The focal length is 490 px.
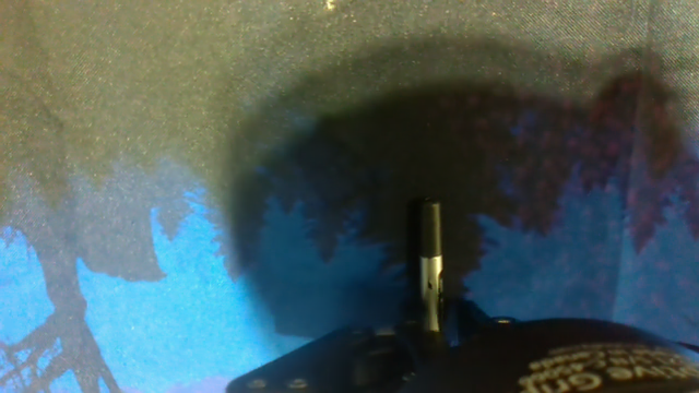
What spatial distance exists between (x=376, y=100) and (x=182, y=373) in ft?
0.48

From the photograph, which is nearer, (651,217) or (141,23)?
(141,23)

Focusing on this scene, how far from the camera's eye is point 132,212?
0.20 meters

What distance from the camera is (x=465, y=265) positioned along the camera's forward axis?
0.21 meters

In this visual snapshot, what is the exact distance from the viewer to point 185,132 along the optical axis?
191 mm

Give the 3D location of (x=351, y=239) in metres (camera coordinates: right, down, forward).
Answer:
(-0.002, 0.017, 0.205)

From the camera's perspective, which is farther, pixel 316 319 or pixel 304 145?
pixel 316 319

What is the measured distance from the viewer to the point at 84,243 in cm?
20.2

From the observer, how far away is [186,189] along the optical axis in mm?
197

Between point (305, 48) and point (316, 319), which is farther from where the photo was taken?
point (316, 319)

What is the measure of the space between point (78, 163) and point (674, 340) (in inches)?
10.24

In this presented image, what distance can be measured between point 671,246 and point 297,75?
169 mm

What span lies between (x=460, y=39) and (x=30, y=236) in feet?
0.61

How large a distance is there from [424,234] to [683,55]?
119 mm

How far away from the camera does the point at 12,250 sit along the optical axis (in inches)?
7.97

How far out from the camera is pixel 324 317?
0.703 feet

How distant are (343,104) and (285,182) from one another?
39mm

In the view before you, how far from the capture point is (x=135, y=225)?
0.20 metres

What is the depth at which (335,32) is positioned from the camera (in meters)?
0.18

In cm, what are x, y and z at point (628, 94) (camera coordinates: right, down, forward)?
(10.4, -4.0, 19.0)

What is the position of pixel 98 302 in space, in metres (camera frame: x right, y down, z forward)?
(-0.109, 0.044, 0.210)
